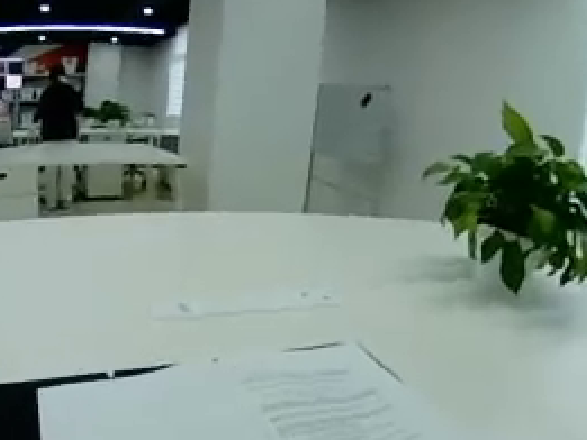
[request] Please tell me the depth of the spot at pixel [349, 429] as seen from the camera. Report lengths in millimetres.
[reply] I'd estimate 388 mm.
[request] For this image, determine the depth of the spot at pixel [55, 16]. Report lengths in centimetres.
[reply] That's 583.9 cm.
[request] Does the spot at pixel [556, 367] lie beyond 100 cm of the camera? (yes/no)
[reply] no
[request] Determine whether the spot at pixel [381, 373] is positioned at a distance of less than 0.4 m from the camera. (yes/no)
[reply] no
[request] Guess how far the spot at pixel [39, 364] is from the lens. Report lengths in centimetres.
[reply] Depth: 42.3 cm.
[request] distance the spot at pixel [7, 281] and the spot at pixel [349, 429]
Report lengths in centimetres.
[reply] Around 55.3 cm.
